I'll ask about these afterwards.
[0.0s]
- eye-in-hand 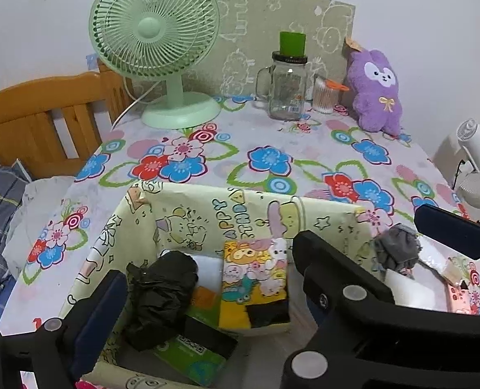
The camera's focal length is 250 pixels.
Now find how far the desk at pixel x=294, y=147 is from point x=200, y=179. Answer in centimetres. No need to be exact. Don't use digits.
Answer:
eighteen centimetres
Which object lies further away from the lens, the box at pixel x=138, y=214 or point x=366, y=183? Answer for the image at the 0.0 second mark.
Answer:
point x=366, y=183
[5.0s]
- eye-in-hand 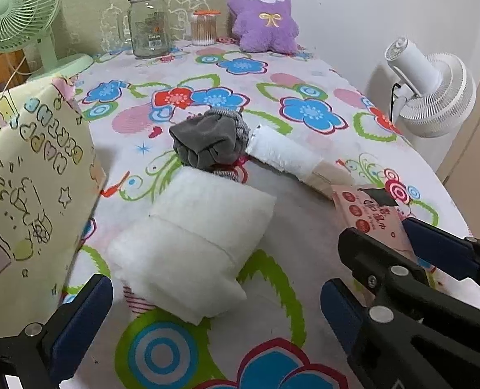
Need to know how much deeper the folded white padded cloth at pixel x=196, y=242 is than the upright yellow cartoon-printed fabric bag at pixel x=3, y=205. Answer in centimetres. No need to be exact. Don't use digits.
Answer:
five centimetres
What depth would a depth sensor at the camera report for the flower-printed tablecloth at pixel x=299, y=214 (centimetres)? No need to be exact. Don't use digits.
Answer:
eighteen centimetres
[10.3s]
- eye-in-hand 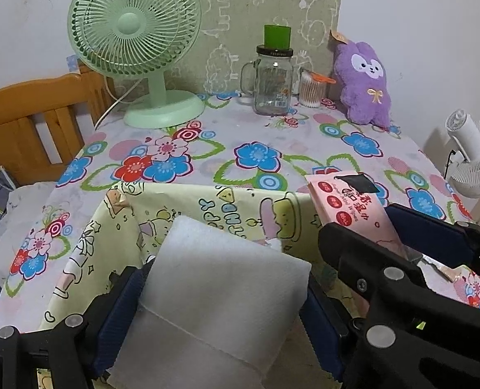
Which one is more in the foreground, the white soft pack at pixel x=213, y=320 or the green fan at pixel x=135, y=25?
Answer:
the white soft pack
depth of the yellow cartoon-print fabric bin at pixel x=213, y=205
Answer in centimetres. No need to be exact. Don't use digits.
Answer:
eighteen centimetres
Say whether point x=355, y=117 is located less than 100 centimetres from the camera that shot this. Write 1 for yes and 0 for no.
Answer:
1
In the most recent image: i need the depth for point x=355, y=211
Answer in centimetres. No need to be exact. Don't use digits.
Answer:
twelve centimetres
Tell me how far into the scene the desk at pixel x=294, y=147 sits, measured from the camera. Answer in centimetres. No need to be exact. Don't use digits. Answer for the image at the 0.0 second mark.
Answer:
forty-four centimetres
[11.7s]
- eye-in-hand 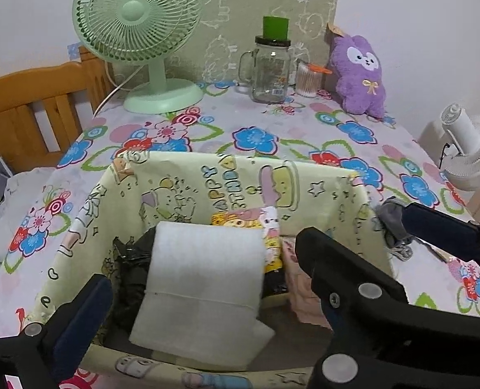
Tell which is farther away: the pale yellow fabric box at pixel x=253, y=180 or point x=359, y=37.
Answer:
point x=359, y=37
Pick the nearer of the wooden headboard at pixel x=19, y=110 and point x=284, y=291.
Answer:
point x=284, y=291
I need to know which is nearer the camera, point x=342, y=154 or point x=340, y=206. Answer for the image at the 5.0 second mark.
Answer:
point x=340, y=206
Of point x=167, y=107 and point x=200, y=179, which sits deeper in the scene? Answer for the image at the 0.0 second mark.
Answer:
point x=167, y=107
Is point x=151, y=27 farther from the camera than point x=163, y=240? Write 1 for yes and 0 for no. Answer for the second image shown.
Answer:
1
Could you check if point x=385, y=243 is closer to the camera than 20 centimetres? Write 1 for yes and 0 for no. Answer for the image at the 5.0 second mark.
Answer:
1
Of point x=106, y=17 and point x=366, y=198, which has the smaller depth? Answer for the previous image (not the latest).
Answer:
point x=366, y=198
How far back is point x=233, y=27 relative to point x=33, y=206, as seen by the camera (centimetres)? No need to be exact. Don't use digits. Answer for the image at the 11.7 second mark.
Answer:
twenty-five centimetres
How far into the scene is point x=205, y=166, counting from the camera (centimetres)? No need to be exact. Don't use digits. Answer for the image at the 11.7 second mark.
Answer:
nineteen centimetres
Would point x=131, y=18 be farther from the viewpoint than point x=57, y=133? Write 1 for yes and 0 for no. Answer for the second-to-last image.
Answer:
0
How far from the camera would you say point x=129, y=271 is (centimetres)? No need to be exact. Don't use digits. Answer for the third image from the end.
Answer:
twelve centimetres
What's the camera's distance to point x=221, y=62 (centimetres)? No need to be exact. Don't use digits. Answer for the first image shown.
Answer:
fifty-six centimetres
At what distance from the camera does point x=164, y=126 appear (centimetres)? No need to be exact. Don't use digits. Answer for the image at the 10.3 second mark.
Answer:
forty-five centimetres
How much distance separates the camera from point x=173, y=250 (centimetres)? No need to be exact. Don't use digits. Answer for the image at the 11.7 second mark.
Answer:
fifteen centimetres
